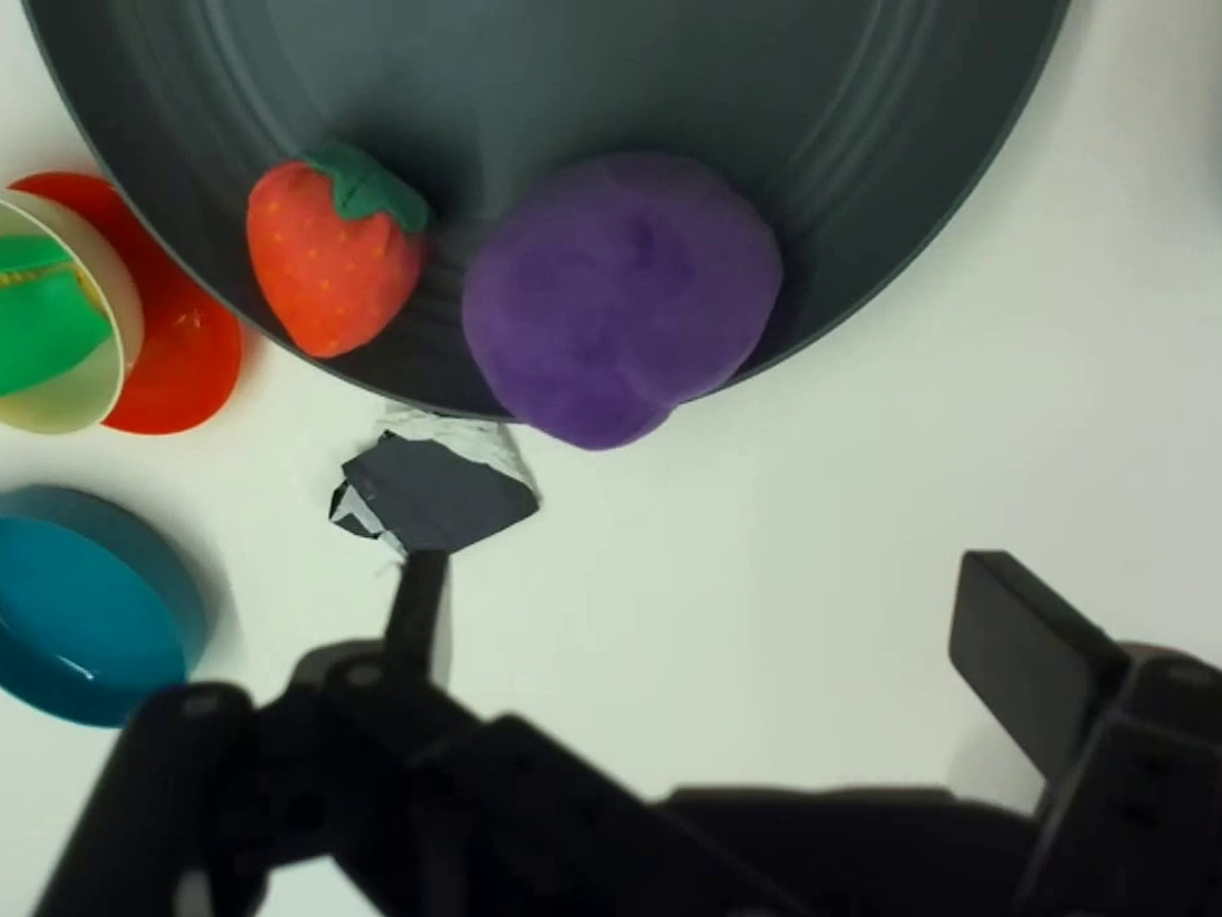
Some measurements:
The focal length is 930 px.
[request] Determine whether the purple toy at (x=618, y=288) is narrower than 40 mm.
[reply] no
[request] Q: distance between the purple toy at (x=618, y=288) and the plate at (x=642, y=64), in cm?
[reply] Best guess: 7.3 cm.
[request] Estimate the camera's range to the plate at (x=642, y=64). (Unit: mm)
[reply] The camera is 252 mm from the plate at (x=642, y=64).
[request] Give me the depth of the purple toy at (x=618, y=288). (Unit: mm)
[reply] 221 mm.
